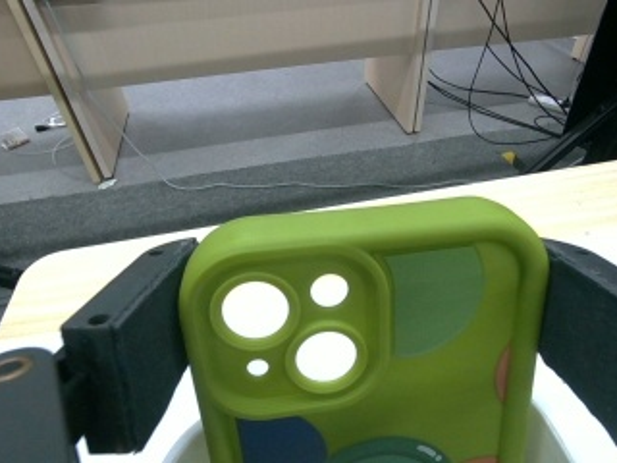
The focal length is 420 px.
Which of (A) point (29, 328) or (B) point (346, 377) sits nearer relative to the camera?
(B) point (346, 377)

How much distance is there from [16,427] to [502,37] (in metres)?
1.720

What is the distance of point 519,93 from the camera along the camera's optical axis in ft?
6.007

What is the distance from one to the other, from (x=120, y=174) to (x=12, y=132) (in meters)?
0.659

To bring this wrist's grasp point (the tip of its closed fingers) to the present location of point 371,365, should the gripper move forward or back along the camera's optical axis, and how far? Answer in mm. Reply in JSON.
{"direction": "back", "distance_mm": 32}

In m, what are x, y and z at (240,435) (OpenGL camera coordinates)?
(-0.014, -0.041, -0.084)

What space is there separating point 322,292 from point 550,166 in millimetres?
1451

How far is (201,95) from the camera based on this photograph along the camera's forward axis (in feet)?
6.861

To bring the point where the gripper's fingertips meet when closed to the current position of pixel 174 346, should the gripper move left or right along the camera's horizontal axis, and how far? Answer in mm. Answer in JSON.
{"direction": "left", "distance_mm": 41}

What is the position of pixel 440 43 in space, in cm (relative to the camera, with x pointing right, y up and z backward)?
(47.4, 67.2, -146.6)

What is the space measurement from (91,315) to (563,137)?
149.7 cm

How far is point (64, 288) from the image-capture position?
0.298 m

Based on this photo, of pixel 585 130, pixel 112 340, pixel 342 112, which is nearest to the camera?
pixel 112 340

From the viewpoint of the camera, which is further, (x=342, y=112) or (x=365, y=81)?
(x=365, y=81)

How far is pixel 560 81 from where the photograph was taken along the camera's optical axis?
190.1 centimetres

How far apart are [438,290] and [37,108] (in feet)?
7.976

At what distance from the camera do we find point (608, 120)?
120.3cm

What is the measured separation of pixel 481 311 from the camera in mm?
80

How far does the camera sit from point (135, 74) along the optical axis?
1.395 metres

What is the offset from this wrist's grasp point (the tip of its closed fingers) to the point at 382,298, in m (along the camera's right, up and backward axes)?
(-0.001, -0.005, 0.036)

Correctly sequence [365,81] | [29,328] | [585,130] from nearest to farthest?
[29,328]
[585,130]
[365,81]

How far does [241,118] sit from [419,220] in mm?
1909

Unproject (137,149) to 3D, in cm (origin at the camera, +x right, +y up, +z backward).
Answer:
(-68.8, 33.2, -172.4)

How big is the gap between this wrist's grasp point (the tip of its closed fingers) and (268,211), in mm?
1293

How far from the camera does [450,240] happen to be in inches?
2.96

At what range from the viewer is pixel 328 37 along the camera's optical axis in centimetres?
142.1
